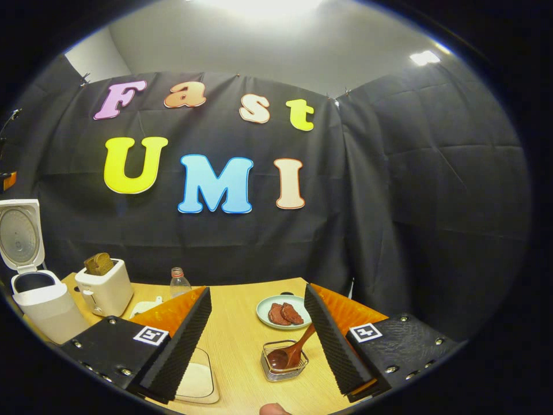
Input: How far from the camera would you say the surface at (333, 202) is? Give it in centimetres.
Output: Estimated at 109.3 cm.
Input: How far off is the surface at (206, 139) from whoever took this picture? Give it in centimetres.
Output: I'd estimate 83.4 cm.
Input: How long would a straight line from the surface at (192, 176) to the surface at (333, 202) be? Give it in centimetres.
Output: About 80.5 cm, straight-line.
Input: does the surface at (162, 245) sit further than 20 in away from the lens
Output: yes
